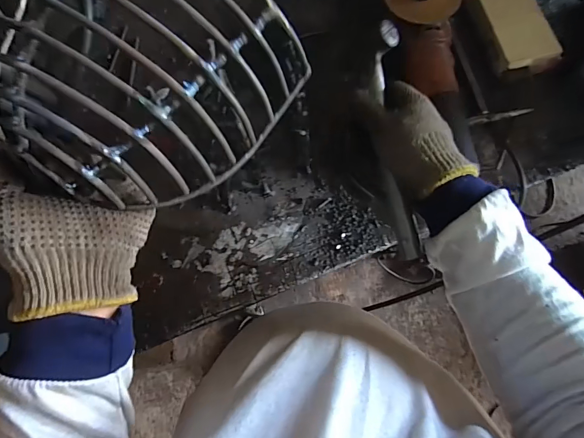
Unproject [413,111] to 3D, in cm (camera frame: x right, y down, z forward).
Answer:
(11.3, -9.9, 33.9)

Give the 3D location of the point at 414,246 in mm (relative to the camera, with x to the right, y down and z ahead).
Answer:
(124, 27, 378)

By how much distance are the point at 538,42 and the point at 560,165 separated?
166 mm

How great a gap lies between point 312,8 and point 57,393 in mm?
545

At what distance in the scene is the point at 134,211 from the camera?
28.9 cm

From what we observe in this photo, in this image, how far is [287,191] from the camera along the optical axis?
0.481 meters

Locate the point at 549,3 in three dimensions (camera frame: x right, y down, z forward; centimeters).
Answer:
(39.6, -33.1, 54.3)

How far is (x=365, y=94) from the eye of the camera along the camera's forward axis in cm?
37.3

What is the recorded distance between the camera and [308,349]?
314mm

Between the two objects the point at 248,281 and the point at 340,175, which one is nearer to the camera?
the point at 248,281

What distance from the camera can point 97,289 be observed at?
0.872 feet

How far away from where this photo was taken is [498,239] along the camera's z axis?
0.303 meters

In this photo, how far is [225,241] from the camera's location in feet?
1.513

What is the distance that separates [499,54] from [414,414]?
1.518 feet

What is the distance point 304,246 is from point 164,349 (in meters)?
0.872

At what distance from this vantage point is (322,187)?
48.3cm

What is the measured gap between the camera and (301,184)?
0.482 metres

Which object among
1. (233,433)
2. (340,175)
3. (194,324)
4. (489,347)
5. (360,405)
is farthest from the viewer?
(340,175)

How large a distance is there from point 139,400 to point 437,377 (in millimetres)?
1140

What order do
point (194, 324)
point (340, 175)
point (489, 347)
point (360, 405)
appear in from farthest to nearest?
point (340, 175) → point (194, 324) → point (489, 347) → point (360, 405)

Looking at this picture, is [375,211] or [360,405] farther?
[375,211]

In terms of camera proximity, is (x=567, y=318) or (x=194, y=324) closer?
(x=567, y=318)

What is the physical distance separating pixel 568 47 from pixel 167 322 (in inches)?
24.02
